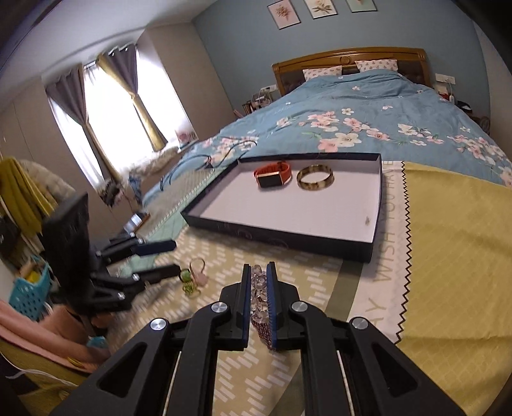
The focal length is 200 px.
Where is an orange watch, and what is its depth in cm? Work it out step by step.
Pixel: (272, 175)
Edge pixels: (256, 179), (291, 171)
Apparent size = sqrt((291 - 256)^2 + (179 - 171)^2) = 36 px
Physical size: about 6.2 cm
Distance = focal length * physical size / apparent size = 200 * 6.2 / 36 = 34.4 cm
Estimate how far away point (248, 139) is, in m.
1.006
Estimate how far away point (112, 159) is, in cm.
184.8
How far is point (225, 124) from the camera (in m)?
2.678
